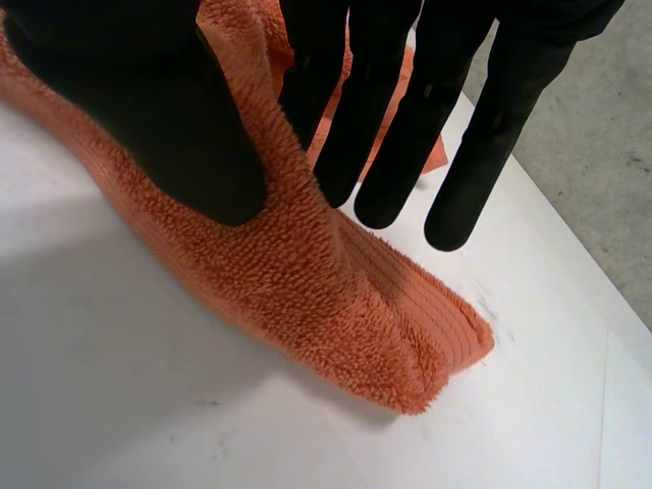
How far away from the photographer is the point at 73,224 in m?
0.120

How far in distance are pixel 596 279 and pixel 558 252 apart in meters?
0.096

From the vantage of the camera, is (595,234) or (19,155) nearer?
(19,155)

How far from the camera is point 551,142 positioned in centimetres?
54.7

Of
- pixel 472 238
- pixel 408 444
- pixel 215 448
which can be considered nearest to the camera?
pixel 215 448

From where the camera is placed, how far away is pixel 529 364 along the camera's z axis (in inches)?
9.93

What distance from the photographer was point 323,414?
0.139 metres

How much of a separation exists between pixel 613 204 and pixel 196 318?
22.99 inches

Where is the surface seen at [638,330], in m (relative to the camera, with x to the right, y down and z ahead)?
(0.389, 0.110, 0.489)

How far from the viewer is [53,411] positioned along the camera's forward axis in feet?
0.306

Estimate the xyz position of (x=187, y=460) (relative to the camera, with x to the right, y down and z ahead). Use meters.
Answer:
(-0.036, 0.058, 0.105)

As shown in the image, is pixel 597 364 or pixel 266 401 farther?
pixel 597 364

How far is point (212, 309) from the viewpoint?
13.1 centimetres

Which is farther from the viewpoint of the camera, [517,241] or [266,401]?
[517,241]

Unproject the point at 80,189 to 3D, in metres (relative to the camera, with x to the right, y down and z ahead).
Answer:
(-0.077, -0.016, 0.127)

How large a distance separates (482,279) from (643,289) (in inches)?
16.06

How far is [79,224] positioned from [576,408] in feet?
0.987

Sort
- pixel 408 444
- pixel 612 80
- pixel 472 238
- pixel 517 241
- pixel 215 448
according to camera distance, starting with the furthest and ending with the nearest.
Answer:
pixel 612 80
pixel 517 241
pixel 472 238
pixel 408 444
pixel 215 448

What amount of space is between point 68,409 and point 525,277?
327mm

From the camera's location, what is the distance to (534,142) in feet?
1.834

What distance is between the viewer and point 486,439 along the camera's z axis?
0.612ft

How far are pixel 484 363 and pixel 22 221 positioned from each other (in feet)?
0.710

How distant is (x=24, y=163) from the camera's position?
0.121m
